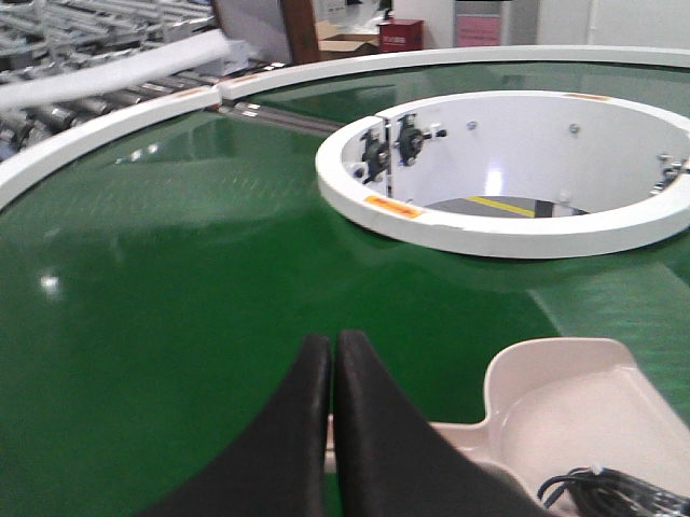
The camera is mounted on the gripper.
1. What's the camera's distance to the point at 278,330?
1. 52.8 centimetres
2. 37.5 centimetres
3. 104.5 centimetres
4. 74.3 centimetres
1.
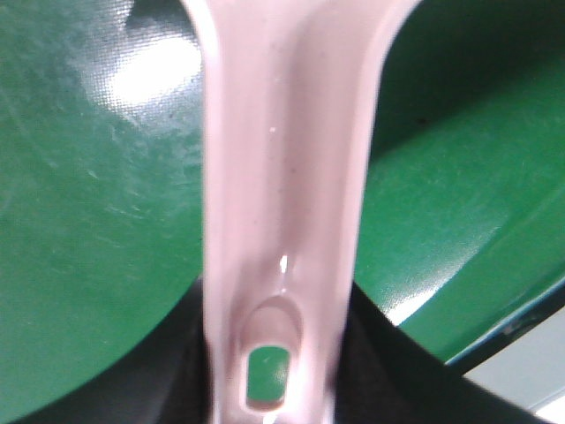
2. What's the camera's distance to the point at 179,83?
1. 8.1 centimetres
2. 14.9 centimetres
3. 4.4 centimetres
2.
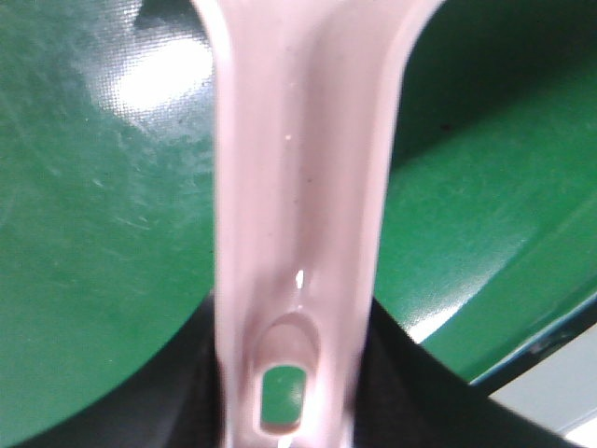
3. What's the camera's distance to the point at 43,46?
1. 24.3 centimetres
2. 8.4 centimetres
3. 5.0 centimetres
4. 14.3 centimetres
4.
